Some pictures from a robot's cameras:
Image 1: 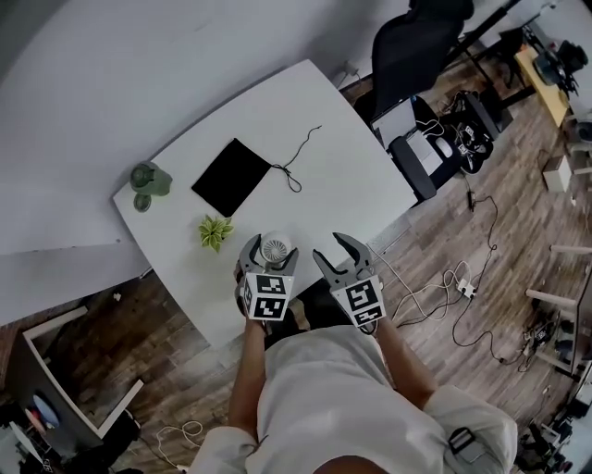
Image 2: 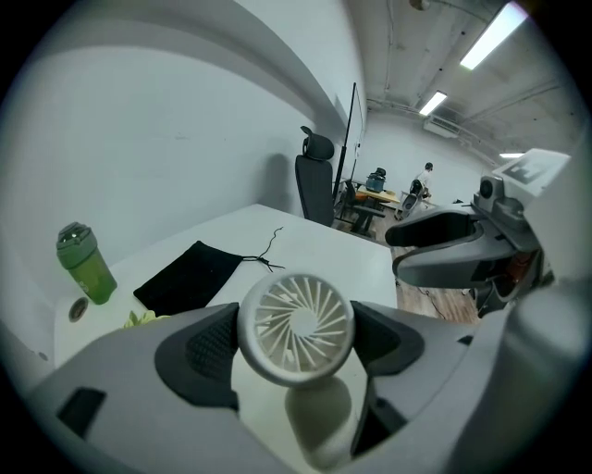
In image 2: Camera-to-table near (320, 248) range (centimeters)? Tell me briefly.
39.2cm.
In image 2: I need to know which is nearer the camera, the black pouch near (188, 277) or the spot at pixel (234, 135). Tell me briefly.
Closer: the black pouch near (188, 277)
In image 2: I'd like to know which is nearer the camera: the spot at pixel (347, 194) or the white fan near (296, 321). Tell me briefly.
Should be the white fan near (296, 321).
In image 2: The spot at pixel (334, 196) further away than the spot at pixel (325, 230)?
Yes
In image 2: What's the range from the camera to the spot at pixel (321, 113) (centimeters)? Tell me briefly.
Maybe 108.5cm.
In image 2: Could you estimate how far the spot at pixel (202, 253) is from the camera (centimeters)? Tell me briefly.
About 29.2cm.
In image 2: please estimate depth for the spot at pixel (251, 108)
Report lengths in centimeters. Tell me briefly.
48.3cm, roughly.
